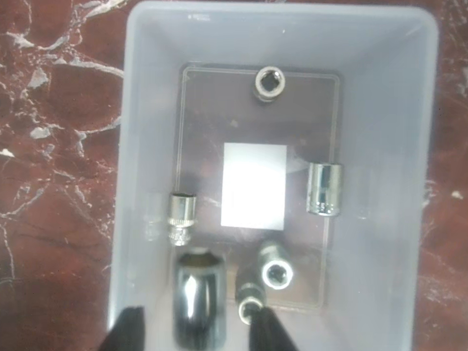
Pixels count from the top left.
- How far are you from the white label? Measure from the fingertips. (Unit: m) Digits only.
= 0.103
